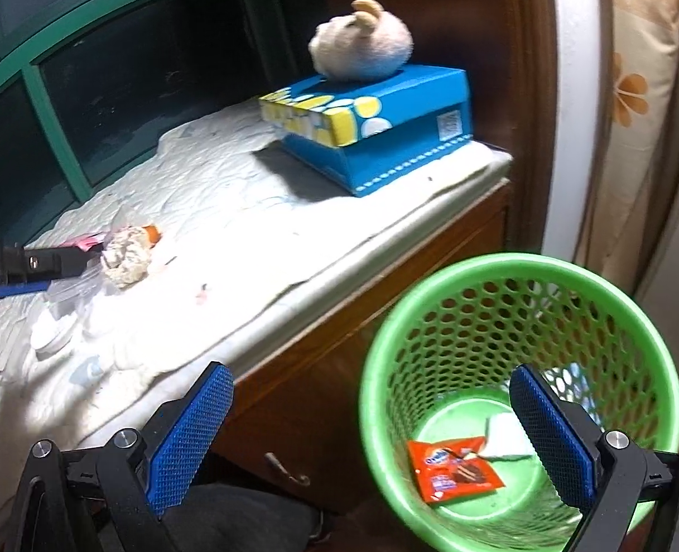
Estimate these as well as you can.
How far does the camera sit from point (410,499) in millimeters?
174 mm
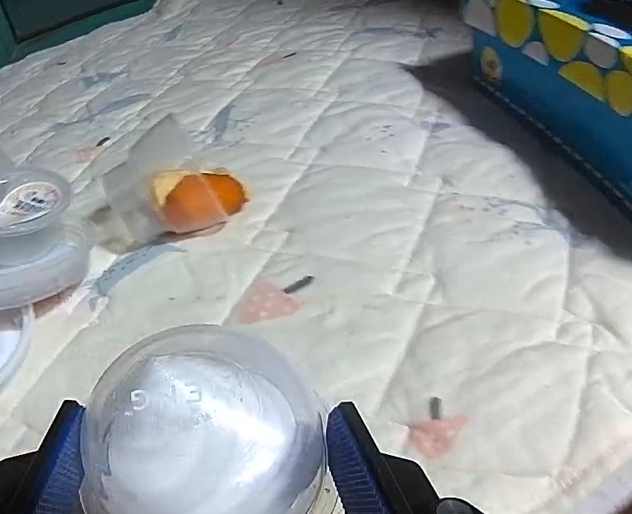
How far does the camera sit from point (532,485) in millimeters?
155 mm
